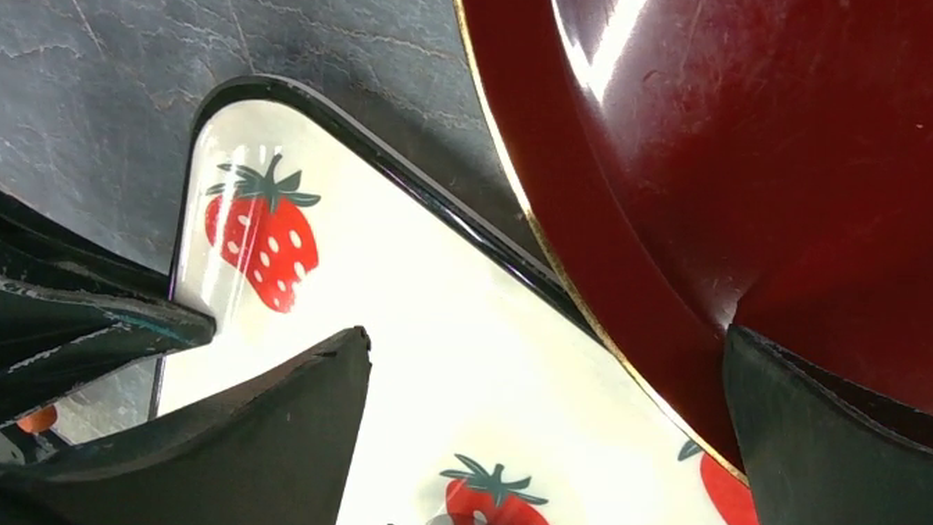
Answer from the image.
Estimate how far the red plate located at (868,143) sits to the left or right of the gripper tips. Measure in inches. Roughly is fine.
3 in to the right.
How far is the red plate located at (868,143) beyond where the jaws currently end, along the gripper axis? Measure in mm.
18 mm.
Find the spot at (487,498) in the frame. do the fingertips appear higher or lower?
Higher.
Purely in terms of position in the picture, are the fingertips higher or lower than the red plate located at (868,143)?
Lower.
